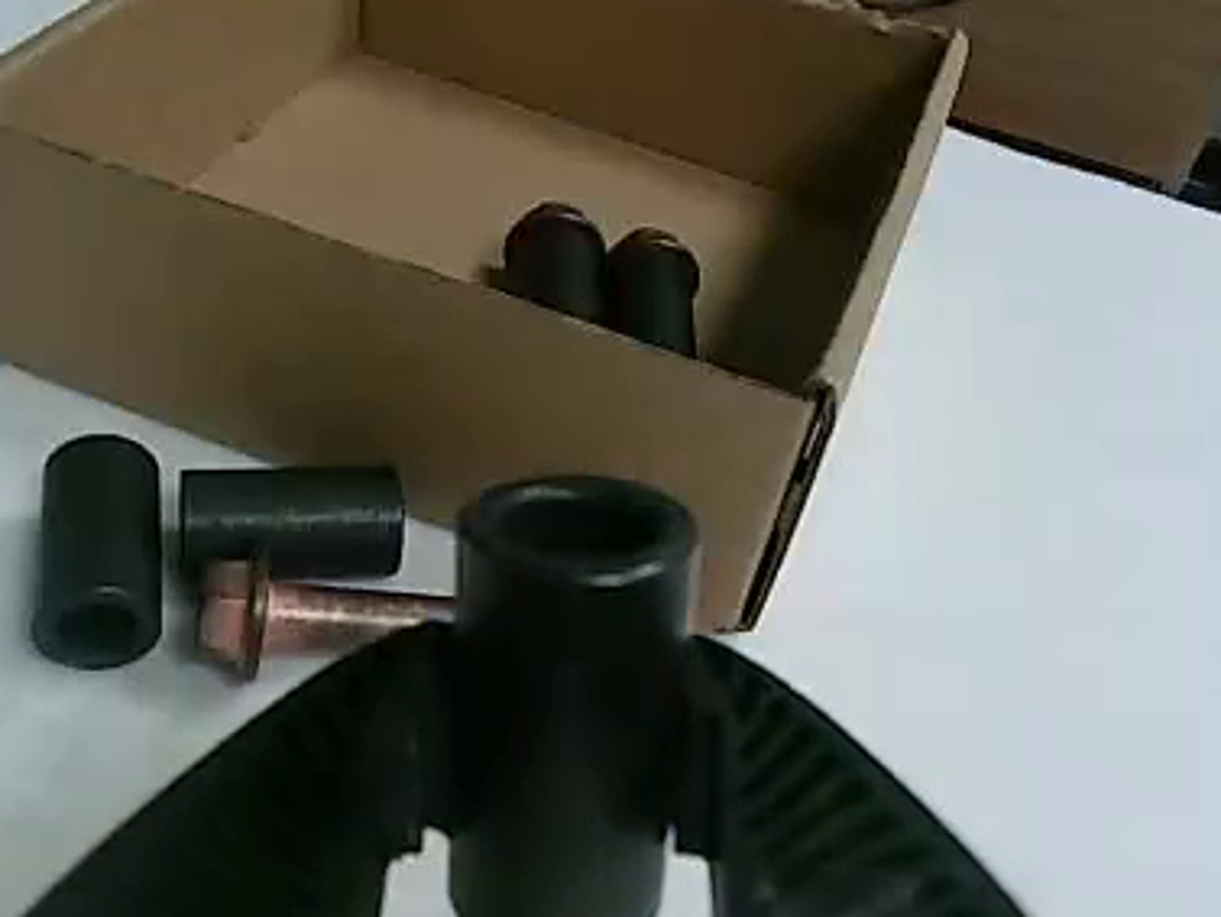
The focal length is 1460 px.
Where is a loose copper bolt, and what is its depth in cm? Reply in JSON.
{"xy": [328, 610], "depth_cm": 22.7}
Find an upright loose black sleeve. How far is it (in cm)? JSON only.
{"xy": [102, 555], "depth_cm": 21.6}
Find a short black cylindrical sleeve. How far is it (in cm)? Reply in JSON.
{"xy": [574, 652], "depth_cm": 12.0}
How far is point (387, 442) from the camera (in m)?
0.258
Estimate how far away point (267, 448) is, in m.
0.267
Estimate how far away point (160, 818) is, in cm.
10.7
